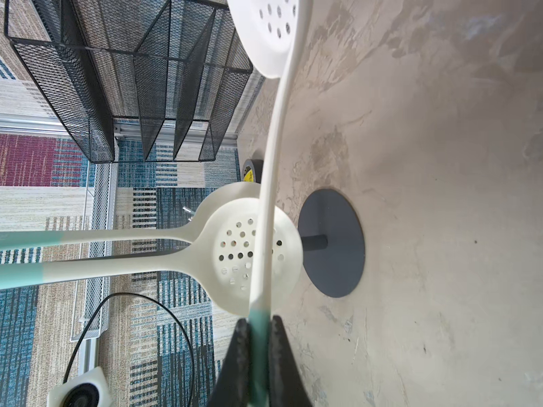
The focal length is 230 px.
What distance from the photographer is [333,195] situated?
1.033 feet

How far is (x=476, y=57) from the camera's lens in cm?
17.6

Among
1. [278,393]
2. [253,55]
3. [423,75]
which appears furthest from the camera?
[423,75]

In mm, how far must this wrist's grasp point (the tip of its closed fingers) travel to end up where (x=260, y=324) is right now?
15

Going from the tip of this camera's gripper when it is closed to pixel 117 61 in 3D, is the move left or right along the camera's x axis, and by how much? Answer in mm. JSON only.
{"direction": "left", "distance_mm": 317}

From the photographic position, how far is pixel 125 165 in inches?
25.28

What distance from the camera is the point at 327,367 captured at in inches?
13.48

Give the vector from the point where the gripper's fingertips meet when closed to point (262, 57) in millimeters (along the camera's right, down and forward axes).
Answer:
(-1, -134, 45)

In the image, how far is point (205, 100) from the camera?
1.958ft

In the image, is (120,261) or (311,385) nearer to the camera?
(120,261)

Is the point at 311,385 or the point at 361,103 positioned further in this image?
the point at 311,385

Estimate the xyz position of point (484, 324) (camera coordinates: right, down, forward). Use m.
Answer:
(0.154, 0.082, 0.178)

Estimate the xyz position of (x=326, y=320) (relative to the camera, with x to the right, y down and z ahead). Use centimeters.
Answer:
(7.9, 15.9, 34.2)

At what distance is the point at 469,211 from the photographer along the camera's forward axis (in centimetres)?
18.3

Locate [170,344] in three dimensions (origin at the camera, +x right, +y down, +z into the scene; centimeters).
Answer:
(-26.9, 34.6, 58.7)

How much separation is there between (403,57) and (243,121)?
0.486m

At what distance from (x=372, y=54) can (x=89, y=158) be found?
580mm

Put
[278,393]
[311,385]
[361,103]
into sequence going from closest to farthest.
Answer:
[278,393], [361,103], [311,385]

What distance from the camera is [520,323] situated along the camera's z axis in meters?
0.162

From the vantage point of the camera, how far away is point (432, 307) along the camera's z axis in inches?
8.27

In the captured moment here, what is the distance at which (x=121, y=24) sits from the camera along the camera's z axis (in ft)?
1.312

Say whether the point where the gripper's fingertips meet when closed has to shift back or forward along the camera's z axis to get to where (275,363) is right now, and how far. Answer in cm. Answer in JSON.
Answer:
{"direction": "back", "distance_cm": 2.5}

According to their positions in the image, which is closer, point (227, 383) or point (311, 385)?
point (227, 383)

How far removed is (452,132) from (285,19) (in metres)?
0.156

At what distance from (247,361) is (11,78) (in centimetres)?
71.5

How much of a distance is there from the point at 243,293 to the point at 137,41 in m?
0.500

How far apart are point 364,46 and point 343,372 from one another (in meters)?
0.379
